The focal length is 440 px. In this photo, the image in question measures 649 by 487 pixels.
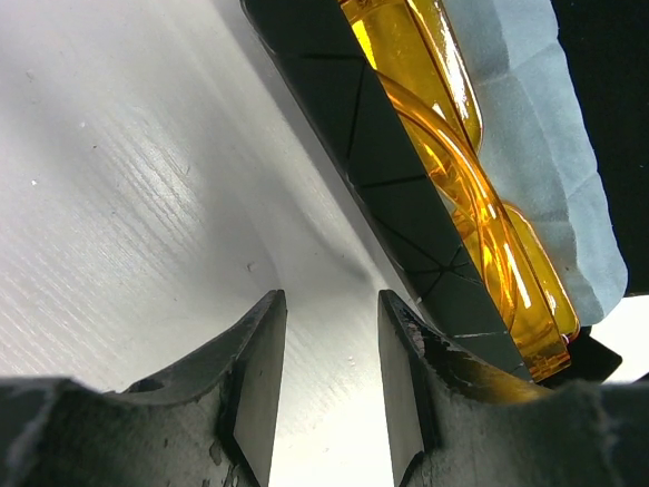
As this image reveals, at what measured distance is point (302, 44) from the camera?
0.101 meters

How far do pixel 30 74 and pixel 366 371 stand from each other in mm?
142

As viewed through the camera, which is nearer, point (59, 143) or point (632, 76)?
point (59, 143)

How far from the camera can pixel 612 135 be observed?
150 mm

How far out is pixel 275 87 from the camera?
0.129 metres

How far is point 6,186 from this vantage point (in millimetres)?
124

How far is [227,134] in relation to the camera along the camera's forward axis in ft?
0.427

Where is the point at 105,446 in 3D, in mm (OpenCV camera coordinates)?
(-20, 18, 39)

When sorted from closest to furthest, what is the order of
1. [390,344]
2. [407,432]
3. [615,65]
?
[407,432] → [390,344] → [615,65]

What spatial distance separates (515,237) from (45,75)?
0.149m

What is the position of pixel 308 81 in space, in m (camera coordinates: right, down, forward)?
(-0.004, -0.039, 0.105)

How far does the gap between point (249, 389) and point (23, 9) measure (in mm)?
112

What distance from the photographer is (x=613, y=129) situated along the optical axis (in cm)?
14.9

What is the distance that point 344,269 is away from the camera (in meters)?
0.151

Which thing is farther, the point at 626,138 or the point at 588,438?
the point at 626,138

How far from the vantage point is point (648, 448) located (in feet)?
0.097

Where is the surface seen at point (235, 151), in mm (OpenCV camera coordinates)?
(-27, -28, 132)

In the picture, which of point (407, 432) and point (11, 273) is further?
point (11, 273)

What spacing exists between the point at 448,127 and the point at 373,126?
3.4 centimetres

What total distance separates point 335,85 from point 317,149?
0.034 meters

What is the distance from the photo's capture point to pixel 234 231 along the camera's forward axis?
14.0 cm

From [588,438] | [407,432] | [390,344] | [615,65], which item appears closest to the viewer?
[588,438]

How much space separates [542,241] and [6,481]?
15.8 cm
